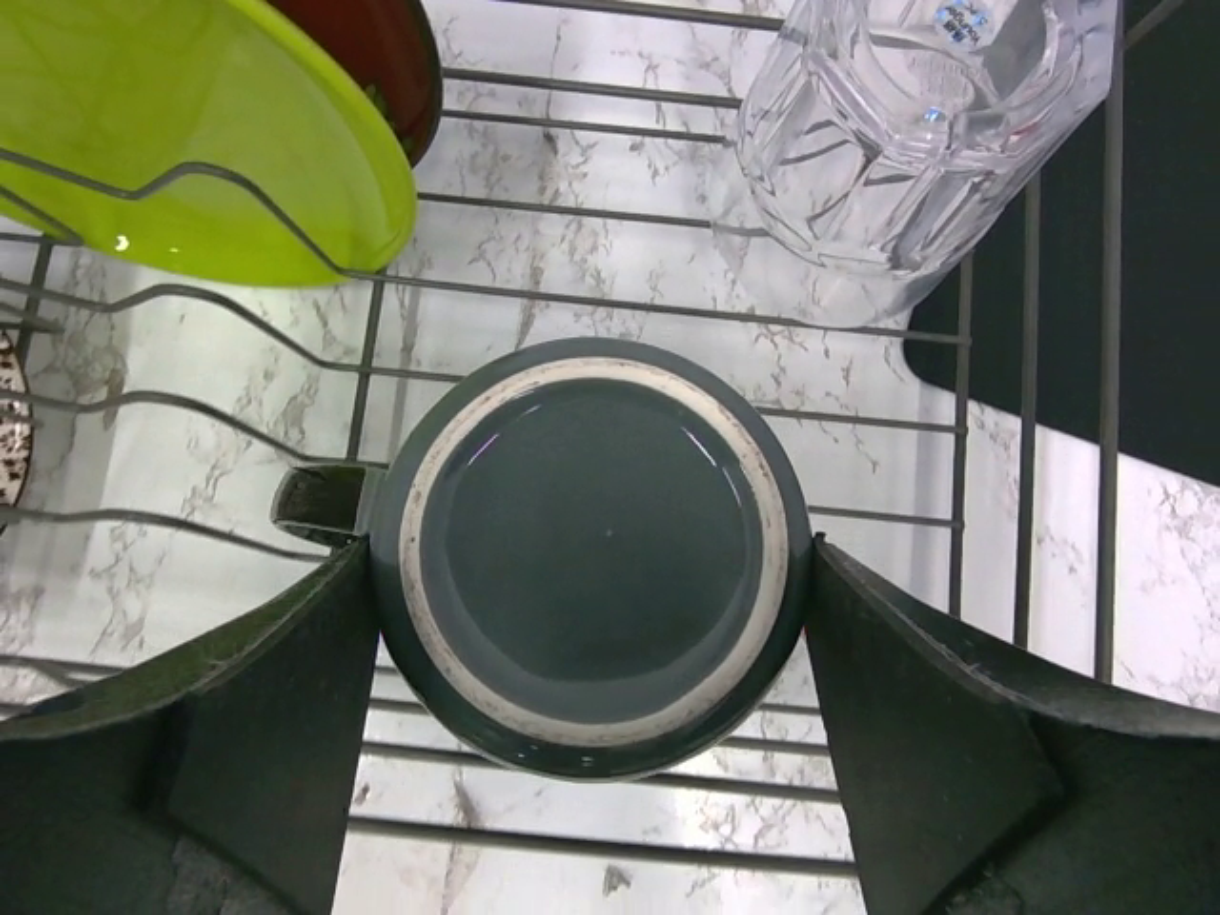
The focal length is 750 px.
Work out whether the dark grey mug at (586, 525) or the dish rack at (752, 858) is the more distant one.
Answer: The dish rack
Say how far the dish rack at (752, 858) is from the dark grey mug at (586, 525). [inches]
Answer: Roughly 6.4 in
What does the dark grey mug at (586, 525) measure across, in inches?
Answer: Roughly 3.1 in
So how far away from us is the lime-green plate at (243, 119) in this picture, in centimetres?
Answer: Roughly 17.3 cm
